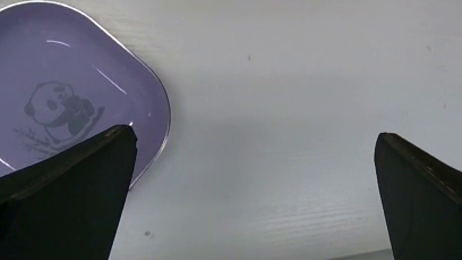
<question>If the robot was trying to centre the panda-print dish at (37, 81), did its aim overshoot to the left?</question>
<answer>No</answer>
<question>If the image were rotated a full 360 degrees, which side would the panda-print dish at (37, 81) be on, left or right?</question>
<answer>Left</answer>
